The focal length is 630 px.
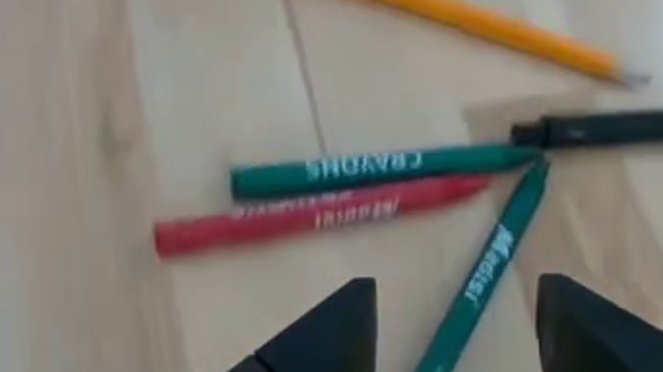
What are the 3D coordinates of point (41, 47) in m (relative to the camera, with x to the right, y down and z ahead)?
(-0.076, -0.037, 0.176)

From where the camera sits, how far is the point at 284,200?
166 mm

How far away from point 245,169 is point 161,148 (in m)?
0.023

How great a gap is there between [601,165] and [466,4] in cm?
6.4

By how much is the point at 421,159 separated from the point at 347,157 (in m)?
0.020

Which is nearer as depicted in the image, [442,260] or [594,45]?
[442,260]

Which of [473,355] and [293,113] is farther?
[293,113]

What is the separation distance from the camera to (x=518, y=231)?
0.166m

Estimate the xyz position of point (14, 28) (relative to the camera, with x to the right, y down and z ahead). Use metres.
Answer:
(-0.083, -0.042, 0.177)

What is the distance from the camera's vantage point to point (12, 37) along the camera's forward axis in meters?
0.176

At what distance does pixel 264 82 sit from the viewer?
0.179 meters

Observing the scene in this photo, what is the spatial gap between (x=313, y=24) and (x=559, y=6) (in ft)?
0.269

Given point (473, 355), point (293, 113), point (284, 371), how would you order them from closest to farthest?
point (284, 371) < point (473, 355) < point (293, 113)

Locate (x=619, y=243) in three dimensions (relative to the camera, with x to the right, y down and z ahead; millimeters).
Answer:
(82, 16, 171)

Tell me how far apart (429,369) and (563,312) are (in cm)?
6.9

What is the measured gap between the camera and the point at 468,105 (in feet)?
0.600

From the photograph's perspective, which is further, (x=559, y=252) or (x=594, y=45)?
(x=594, y=45)

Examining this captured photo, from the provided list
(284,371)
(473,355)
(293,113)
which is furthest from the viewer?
(293,113)

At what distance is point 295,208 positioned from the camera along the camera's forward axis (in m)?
0.163

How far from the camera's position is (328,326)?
0.084 meters

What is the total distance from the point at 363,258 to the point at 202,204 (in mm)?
43

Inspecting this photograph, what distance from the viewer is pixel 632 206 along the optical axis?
176 millimetres

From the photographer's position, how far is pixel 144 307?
0.503 feet
